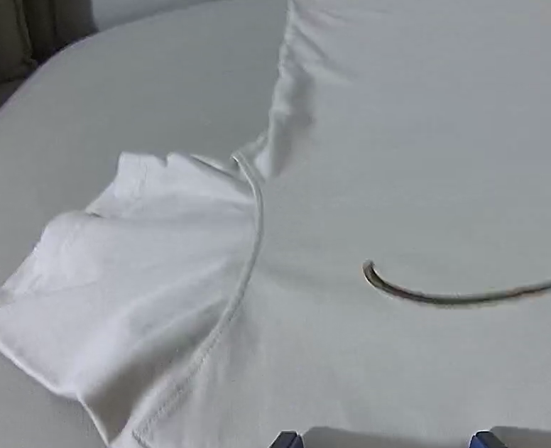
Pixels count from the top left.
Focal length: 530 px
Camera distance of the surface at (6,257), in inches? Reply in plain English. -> The range from the camera to the surface at (6,257) is 12.8 in.
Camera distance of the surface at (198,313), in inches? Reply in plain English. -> The range from the camera to the surface at (198,313) is 8.7 in.
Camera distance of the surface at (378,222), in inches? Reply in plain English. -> The range from the camera to the surface at (378,222) is 9.6 in.
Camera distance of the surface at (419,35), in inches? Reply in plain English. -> The range from the camera to the surface at (419,35) is 15.6 in.
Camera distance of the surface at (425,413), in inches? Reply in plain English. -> The range from the camera to the surface at (425,413) is 6.4 in.
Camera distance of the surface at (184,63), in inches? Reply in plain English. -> The range from the camera to the surface at (184,63) is 18.3 in.
